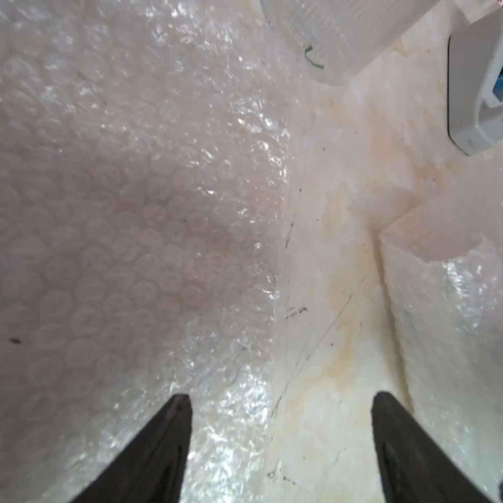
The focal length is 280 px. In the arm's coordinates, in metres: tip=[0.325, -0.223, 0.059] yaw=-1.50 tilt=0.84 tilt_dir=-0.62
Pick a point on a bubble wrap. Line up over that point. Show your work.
Bubble wrap: at (81, 131)
Going straight down, the gripper lands at: (222, 376)
Gap right in the picture ~ -0.062 m
Gap up in the picture ~ 0.094 m
Picture right, in the arm's axes = (cos(yaw), sin(yaw)) = (cos(-1.50), sin(-1.50)) = (0.071, -0.997)
Picture up, in the arm's axes = (-sin(yaw), cos(yaw)) = (0.997, 0.071)
Move = gap right * picture right + gap up * picture up = -0.062 * (0.071, -0.997) + 0.094 * (0.997, 0.071) = (0.089, 0.068) m
Goal = tip + move = (0.325, -0.223) + (0.089, 0.068) = (0.414, -0.155) m
Distance to move = sqrt(0.089**2 + 0.068**2) = 0.112 m
Lined up before moving (within 0.02 m)? 0.112 >= 0.02, so no
